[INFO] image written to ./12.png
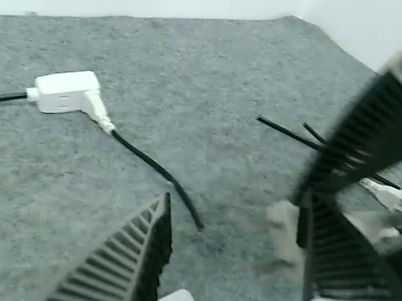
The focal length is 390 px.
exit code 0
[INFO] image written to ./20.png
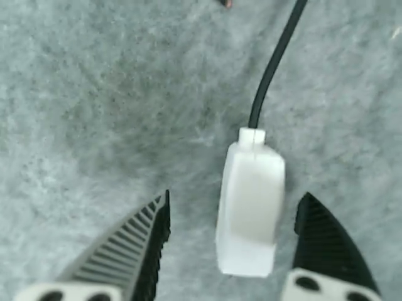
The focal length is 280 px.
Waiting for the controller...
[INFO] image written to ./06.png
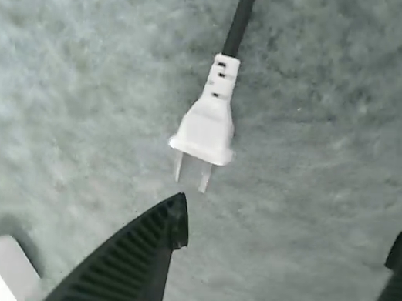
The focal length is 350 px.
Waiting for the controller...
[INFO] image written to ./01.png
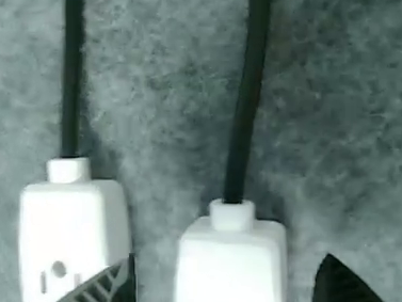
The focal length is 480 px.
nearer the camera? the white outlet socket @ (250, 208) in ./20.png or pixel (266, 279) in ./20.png The white outlet socket @ (250, 208) in ./20.png is closer.
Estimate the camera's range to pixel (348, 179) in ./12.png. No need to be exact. Estimated at 15 cm.
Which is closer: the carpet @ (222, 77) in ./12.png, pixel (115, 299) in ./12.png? Pixel (115, 299) in ./12.png is the nearer one.
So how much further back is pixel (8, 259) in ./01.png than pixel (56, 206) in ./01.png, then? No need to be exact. Pixel (8, 259) in ./01.png sits 3 cm further back.
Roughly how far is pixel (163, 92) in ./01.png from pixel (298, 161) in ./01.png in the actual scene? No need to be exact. They're about 4 cm apart.
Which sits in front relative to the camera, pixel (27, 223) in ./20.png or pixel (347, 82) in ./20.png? It looks like pixel (347, 82) in ./20.png is nearer.
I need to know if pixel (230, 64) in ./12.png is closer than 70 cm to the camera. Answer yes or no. Yes.
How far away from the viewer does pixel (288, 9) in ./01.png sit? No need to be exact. Roughly 12 cm from the viewpoint.
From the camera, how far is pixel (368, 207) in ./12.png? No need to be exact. 29 cm, roughly.
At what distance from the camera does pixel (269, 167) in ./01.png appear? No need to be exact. Depth: 13 cm.
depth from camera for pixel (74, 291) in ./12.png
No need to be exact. Depth: 9 cm.
